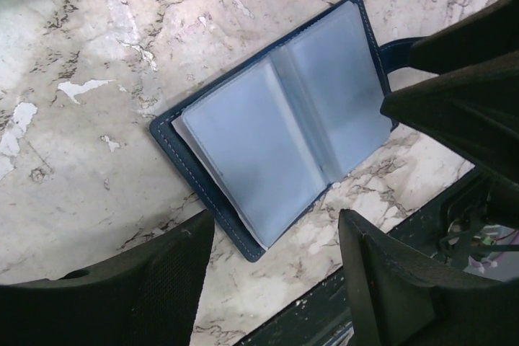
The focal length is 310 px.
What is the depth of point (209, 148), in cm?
15.9
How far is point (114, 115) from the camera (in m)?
0.140
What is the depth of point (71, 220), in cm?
13.9
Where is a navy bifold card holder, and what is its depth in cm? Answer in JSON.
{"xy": [266, 137], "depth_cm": 17.9}
